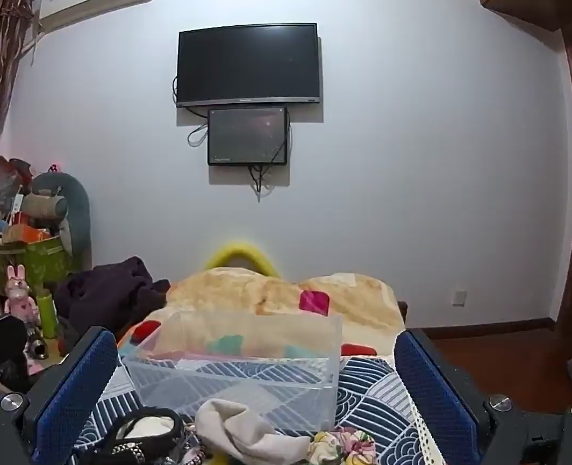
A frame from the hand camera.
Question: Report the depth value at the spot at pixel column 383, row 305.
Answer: approx. 3.0 feet

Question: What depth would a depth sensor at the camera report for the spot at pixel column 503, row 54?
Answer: approx. 4.8 feet

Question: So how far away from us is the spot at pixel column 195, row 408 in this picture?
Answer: approx. 1.1 feet

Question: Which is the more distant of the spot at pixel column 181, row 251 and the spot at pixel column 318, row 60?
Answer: the spot at pixel column 181, row 251

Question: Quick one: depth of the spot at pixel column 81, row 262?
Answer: approx. 5.5 feet

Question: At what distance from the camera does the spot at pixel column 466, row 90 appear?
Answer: approx. 5.0 feet

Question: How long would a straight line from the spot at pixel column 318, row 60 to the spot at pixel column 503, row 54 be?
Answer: approx. 3.9 feet

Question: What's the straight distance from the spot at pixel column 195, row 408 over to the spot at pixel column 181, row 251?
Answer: approx. 4.8 feet

